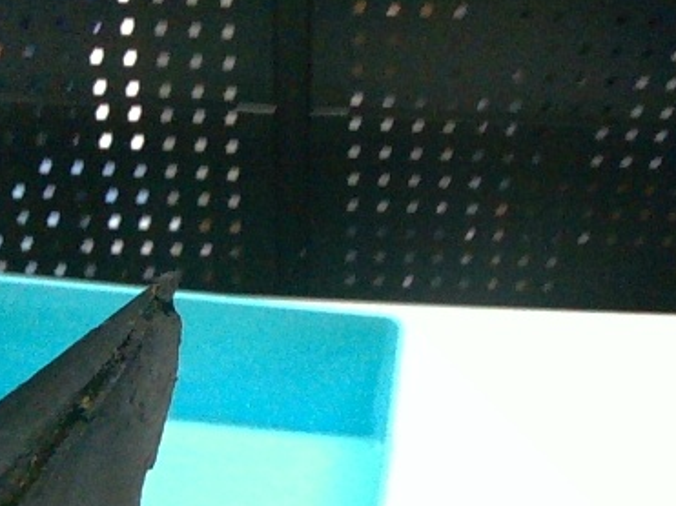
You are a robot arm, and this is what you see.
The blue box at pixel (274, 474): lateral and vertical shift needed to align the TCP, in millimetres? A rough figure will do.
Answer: Left by 97mm / down by 323mm.
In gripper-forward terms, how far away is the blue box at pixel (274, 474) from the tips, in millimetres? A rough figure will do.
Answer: 203mm.
